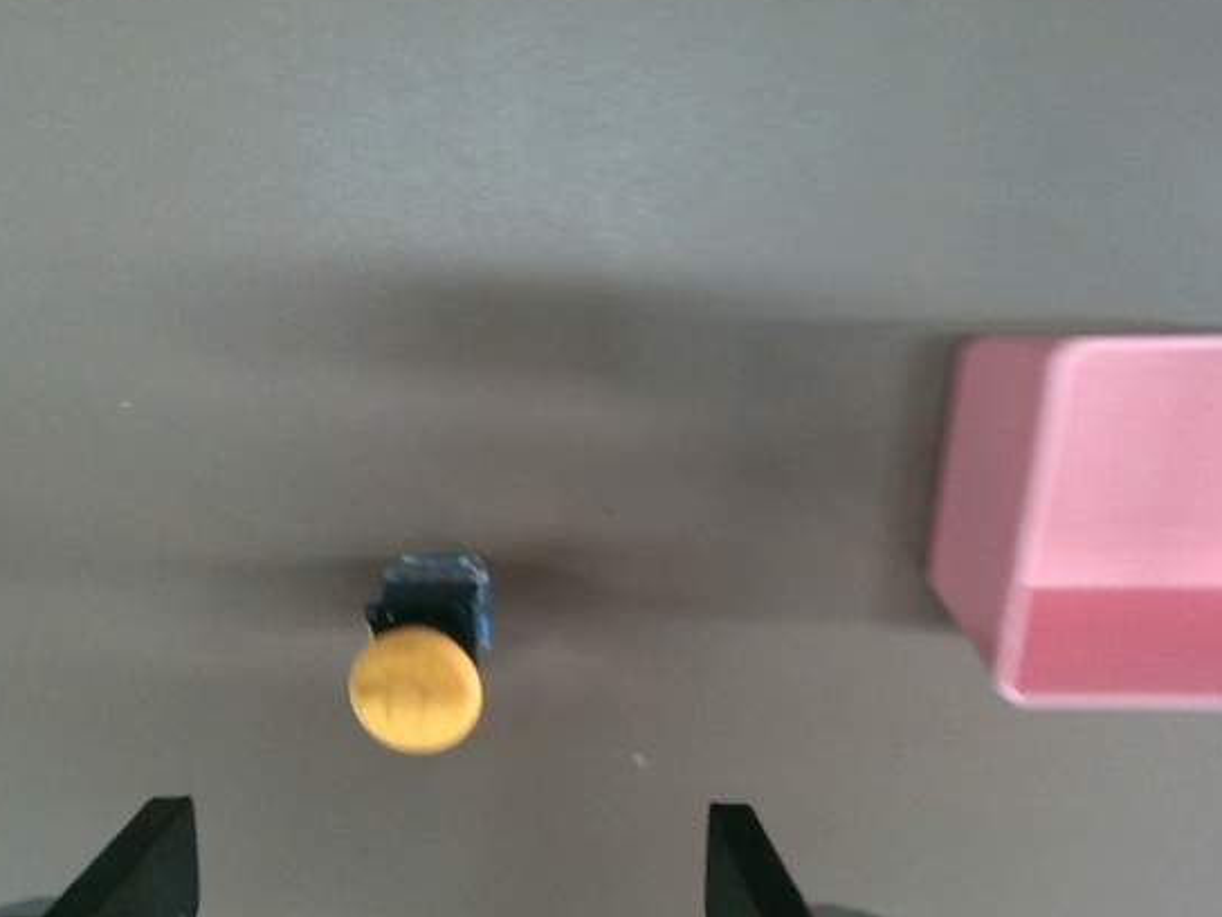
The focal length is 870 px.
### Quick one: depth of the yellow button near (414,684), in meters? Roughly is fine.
0.25 meters.

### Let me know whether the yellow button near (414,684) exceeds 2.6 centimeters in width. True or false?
True.

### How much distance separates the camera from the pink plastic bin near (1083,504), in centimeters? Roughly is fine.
31 centimeters.

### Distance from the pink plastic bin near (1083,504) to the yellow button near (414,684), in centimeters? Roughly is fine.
25 centimeters.

